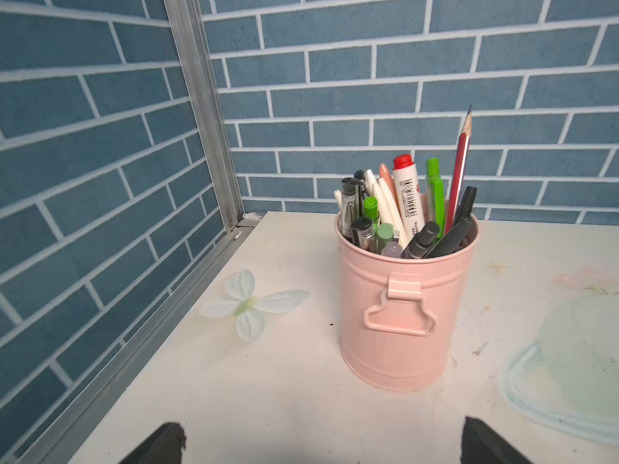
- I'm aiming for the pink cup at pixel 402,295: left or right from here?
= right
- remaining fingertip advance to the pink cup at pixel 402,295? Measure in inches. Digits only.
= 3
